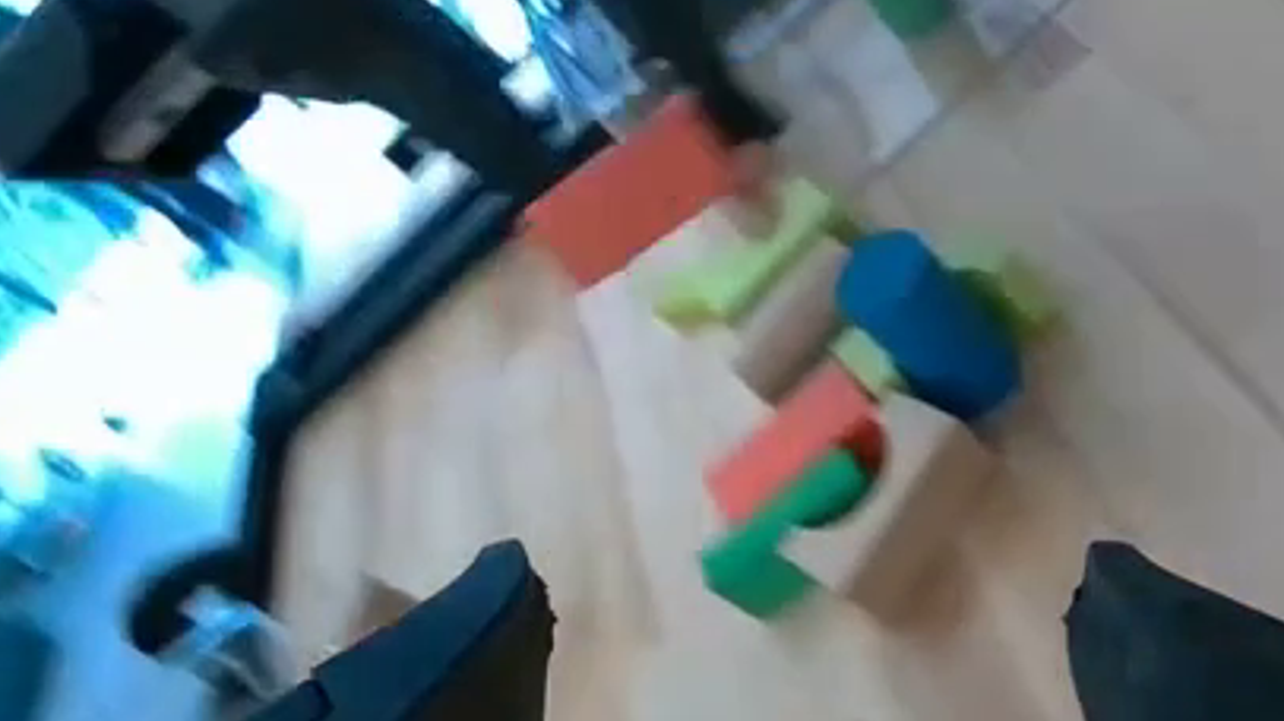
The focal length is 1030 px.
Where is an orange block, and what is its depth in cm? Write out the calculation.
Position in the image: (649, 184)
Endpoints: (556, 254), (715, 134)
Size in the image = √((715 - 556)² + (254 - 134)²) = 199 px
Actual size ≈ 2.9 cm
Distance = focal length × actual size / size in the image = 1030 × 2.9 / 199 = 15.0 cm
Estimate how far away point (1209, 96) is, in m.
0.33
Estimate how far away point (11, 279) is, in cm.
355.9
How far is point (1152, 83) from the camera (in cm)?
34.7
